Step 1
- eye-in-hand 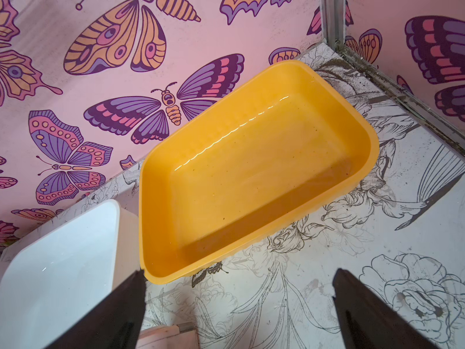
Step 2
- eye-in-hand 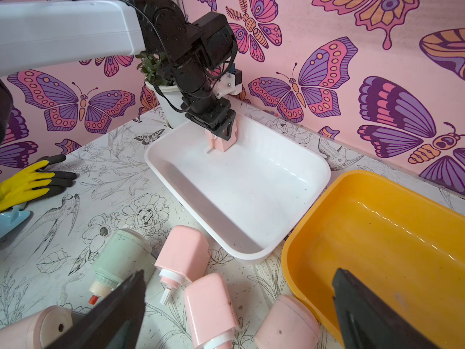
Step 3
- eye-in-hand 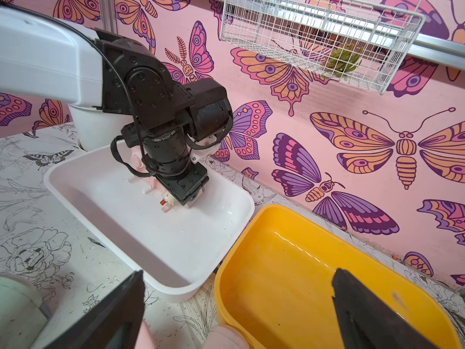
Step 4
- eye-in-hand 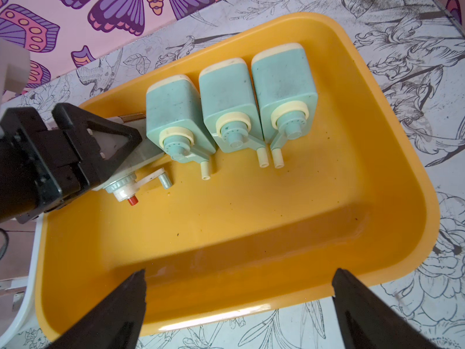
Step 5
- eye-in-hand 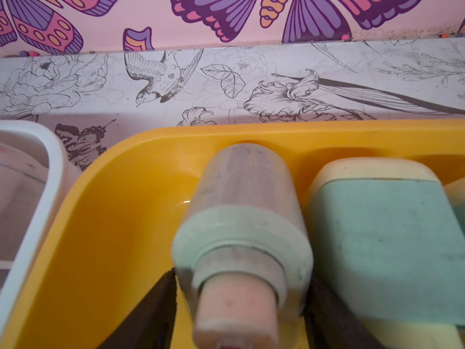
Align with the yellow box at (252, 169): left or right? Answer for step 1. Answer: Right
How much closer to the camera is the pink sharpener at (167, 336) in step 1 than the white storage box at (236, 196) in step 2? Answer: 7.9 in
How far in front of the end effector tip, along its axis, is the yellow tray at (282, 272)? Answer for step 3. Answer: 8.0 in
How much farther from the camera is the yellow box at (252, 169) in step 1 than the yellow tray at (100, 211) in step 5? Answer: 9.4 in
